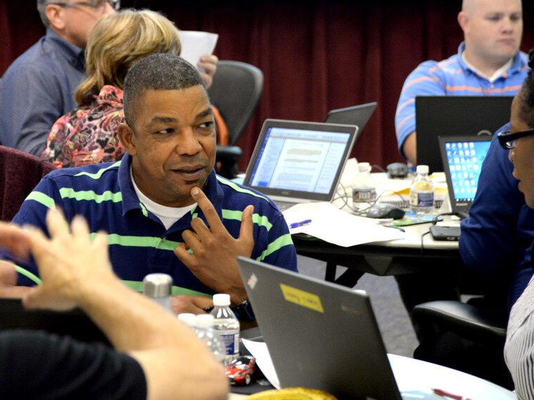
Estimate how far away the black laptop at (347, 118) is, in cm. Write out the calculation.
Endpoints: (327, 113), (363, 129)
Physical size ≈ 16.9 cm
Size in the image = √((363 − 327)² + (129 − 113)²) = 39 px
Focal length ≈ 890 px
Depth = focal length × physical size / size in the image = 890 × 16.9 / 39 = 385.7 cm
